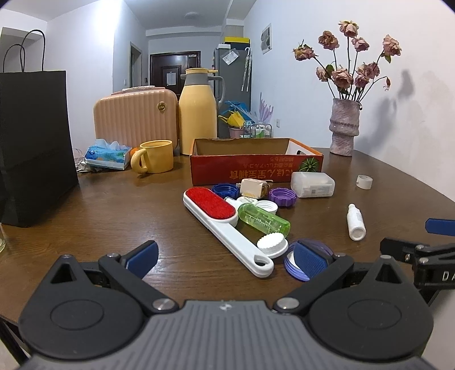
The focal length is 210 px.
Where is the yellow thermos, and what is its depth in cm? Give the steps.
Pixel: (198, 114)
Endpoints: (178, 109), (217, 113)
Span in pixels = √((217 - 178)² + (113 - 109)²) = 39 px
Real span ≈ 13.5 cm
Distance from the camera = focal length × real span / span in pixels = 210 × 13.5 / 39 = 72.7 cm
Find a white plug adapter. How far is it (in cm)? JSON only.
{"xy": [253, 188], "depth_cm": 40.2}
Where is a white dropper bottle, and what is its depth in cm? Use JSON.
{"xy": [356, 222], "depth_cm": 28.8}
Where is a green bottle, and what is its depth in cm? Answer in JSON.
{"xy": [263, 219], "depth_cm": 30.5}
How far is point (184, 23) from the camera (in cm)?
334.1
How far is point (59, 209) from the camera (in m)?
0.364
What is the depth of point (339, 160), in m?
0.721
